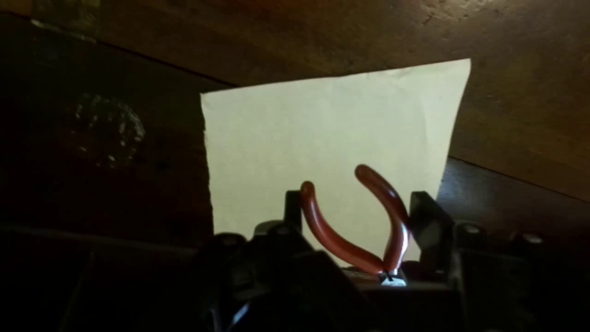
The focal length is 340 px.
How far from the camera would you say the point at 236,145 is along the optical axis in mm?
335

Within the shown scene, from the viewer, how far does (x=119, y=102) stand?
29.0cm

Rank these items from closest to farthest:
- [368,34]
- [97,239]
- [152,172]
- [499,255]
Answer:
[499,255] < [368,34] < [152,172] < [97,239]

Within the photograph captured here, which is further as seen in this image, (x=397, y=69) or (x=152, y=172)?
(x=152, y=172)

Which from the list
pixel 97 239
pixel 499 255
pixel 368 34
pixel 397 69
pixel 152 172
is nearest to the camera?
pixel 499 255

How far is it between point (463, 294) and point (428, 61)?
0.28m

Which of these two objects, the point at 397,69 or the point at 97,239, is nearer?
the point at 397,69

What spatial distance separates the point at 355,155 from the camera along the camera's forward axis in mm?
362

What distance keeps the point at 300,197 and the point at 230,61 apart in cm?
17.4

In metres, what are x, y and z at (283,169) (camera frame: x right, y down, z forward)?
(-0.015, 0.002, 0.362)

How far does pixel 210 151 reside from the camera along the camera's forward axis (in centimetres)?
33.5

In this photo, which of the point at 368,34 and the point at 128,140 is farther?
the point at 128,140

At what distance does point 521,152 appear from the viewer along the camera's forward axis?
0.40 meters

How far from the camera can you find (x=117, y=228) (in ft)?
1.22

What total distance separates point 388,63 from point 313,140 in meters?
0.10

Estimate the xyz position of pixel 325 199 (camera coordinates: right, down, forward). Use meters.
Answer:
(0.033, 0.037, 0.395)

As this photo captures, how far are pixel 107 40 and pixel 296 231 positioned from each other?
0.23m

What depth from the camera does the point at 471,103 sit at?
345 mm

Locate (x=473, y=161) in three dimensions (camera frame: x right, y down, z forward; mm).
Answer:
(204, -7, 392)

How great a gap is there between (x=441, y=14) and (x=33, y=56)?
329 mm

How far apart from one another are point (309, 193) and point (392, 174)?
0.25 meters

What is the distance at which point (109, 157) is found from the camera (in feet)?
1.05

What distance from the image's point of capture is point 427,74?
31.8 centimetres
